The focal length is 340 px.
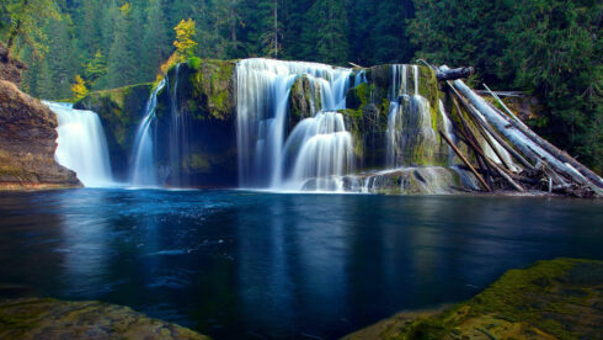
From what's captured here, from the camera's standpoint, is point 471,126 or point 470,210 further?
point 471,126

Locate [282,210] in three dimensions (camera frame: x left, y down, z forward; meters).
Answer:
(0.52, 1.12, 9.37)

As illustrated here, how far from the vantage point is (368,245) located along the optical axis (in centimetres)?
520

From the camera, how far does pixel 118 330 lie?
2.17 meters

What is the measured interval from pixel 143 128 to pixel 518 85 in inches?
887

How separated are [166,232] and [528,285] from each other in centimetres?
570

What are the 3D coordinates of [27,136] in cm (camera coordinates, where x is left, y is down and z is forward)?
(1447, -178, 1827)

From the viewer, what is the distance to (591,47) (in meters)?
15.2

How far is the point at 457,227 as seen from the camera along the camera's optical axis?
651 cm

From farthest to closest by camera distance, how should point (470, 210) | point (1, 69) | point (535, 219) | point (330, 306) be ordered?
point (1, 69)
point (470, 210)
point (535, 219)
point (330, 306)

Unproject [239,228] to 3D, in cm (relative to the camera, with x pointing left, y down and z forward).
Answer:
(123, 117, 672)

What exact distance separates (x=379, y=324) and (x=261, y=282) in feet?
4.89

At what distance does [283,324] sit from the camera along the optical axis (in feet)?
8.21

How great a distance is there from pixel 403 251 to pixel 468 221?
10.7ft

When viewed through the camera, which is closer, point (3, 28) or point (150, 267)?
point (150, 267)

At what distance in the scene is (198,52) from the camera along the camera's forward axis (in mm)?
38421

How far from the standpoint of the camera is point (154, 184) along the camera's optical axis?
72.8 ft

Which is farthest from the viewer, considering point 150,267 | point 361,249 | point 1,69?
point 1,69

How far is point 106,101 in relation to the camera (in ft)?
78.8

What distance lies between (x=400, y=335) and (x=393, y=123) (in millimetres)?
13347

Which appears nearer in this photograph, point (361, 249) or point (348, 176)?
point (361, 249)

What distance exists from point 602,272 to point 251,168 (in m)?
16.7

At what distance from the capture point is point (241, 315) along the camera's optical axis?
2658 millimetres
